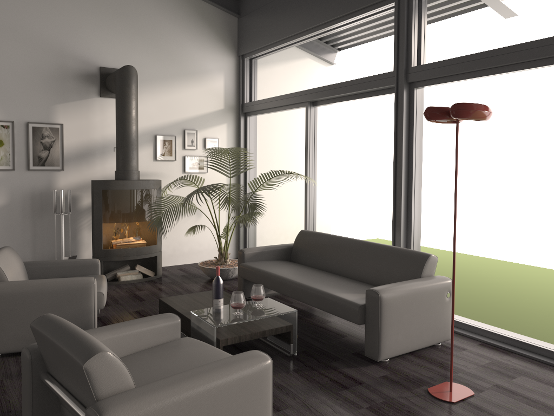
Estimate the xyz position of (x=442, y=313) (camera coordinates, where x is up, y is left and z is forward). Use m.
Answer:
(-0.97, -1.30, 3.77)

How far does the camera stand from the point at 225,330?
341 centimetres

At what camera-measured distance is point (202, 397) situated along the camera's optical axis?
1.95 m

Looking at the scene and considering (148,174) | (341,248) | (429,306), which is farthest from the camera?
(148,174)

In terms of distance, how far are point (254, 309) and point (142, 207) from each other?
108 inches

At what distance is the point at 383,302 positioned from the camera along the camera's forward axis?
3402 mm

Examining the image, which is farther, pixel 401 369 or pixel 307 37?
pixel 307 37

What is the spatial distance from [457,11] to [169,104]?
13.2 ft

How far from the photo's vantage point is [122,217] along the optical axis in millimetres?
5680

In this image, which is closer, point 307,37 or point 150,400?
point 150,400

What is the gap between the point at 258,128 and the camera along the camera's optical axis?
749 centimetres

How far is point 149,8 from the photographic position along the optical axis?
6.47m

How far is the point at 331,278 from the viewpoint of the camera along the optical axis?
4.34m

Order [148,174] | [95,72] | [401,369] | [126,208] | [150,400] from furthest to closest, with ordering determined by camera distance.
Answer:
[148,174], [95,72], [126,208], [401,369], [150,400]

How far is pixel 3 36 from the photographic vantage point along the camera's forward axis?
555 centimetres

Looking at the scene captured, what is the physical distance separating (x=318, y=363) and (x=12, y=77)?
15.7ft

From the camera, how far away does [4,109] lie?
5.59 m

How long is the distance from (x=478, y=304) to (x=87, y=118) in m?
5.09

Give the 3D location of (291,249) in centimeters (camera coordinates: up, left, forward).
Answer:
(-67, -16, 534)

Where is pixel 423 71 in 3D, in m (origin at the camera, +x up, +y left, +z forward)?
(1.08, -1.34, 4.39)

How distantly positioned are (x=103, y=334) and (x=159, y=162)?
4349 mm

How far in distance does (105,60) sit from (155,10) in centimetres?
101

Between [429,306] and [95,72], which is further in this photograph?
[95,72]
